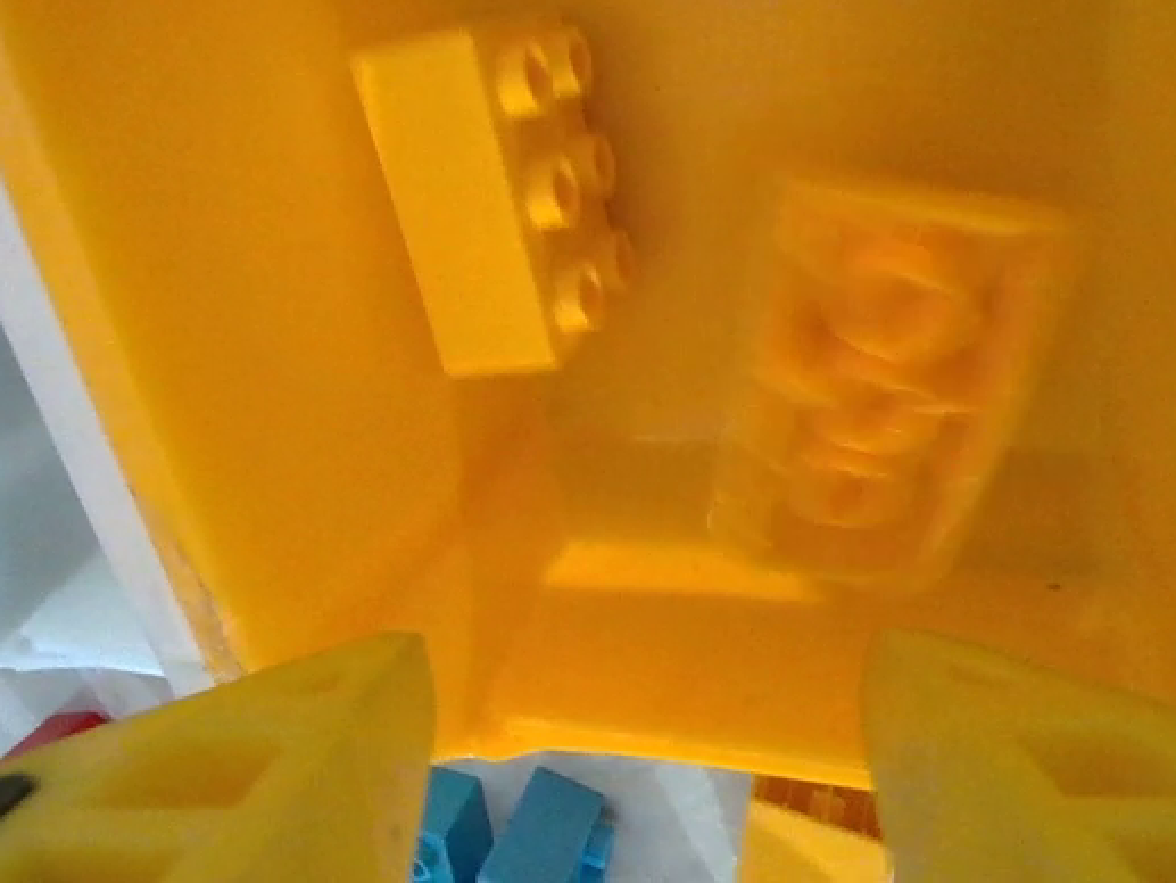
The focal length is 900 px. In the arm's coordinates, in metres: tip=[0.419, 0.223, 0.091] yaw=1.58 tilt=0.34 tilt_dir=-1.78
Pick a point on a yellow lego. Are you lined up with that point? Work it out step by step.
Yellow lego: pixel (501, 178)
Going straight down, the gripper lands at: (776, 397)
Gap right in the image ≈ -0.031 m
Gap up in the image ≈ 0.043 m
Image right, in the arm's axes = (cos(yaw), sin(yaw)) = (cos(1.58), sin(1.58)) = (-0.009, 1.000)
Image up, in the arm's axes = (-sin(yaw), cos(yaw)) = (-1.000, -0.009)
Move = gap right × image right + gap up × image up = -0.031 × (-0.009, 1.000) + 0.043 × (-1.000, -0.009) = (-0.043, -0.031) m
New position = tip + move = (0.419, 0.223) + (-0.043, -0.031) = (0.376, 0.192) m
Distance to move = √((-0.043)² + (-0.031)²) = 0.053 m
Lined up (within 0.02 m)? 0.053 ≥ 0.02, so no
